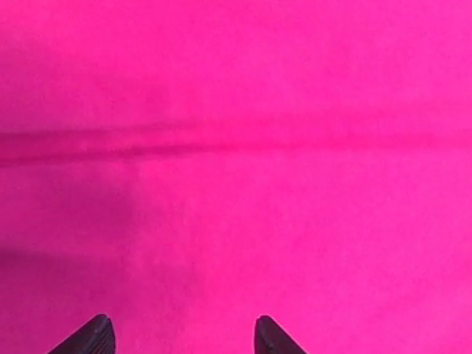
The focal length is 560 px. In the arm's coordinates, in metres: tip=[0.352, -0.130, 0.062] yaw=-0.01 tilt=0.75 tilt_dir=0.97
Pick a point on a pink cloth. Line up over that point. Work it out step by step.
Pink cloth: pixel (182, 125)
Where the gripper would land: (122, 282)
Error right in the image ≈ 0.022 m
Error up in the image ≈ 0.051 m
Image right, in the arm's axes = (cos(yaw), sin(yaw)) = (cos(-0.01), sin(-0.01)) = (1.000, -0.010)
Image up, in the arm's axes = (-sin(yaw), cos(yaw)) = (0.010, 1.000)
Move = error right × image right + error up × image up = 0.022 × (1.000, -0.010) + 0.051 × (0.010, 1.000) = (0.023, 0.051) m
New position = tip + move = (0.352, -0.130) + (0.023, 0.051) = (0.375, -0.079) m
Length of the move = √(0.023² + 0.051²) = 0.056 m
Lined up to begin with (within 0.02 m)? 0.056 ≥ 0.02, so no
